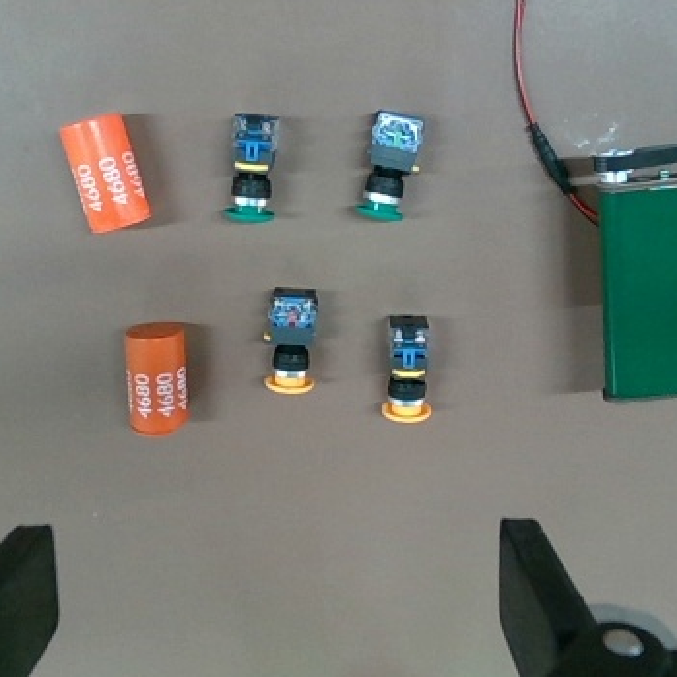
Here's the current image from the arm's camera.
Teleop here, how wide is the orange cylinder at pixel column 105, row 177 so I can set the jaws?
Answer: 4.3 centimetres
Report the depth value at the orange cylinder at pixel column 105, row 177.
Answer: 54.1 centimetres
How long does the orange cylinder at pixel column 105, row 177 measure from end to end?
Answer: 8.1 centimetres
